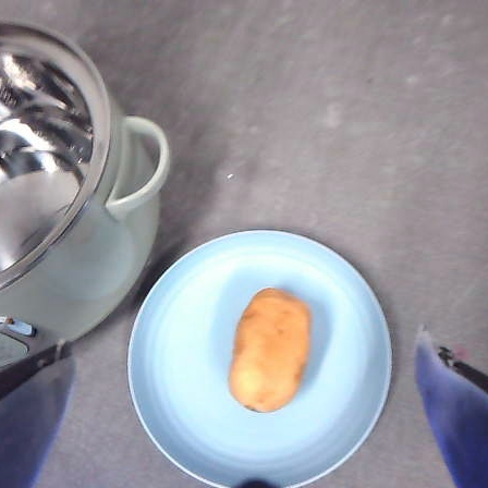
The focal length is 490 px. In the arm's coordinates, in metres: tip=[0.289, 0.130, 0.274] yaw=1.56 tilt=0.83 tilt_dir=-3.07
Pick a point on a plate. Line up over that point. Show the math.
Plate: at (185, 360)
Where the gripper would land: (275, 446)
Error right in the image ≈ -0.071 m
Error up in the image ≈ 0.064 m
Image right, in the arm's axes = (cos(yaw), sin(yaw)) = (cos(1.56), sin(1.56)) = (0.011, 1.000)
Image up, in the arm's axes = (-sin(yaw), cos(yaw)) = (-1.000, 0.011)
Move = error right * image right + error up * image up = -0.071 * (0.011, 1.000) + 0.064 * (-1.000, 0.011) = (-0.065, -0.070) m
Target = tip + move = (0.289, 0.130) + (-0.065, -0.070) = (0.224, 0.060) m
Length of the move = sqrt((-0.065)^2 + (-0.070)^2) = 0.096 m
Lined up before moving (within 0.02 m)? 0.096 >= 0.02, so no
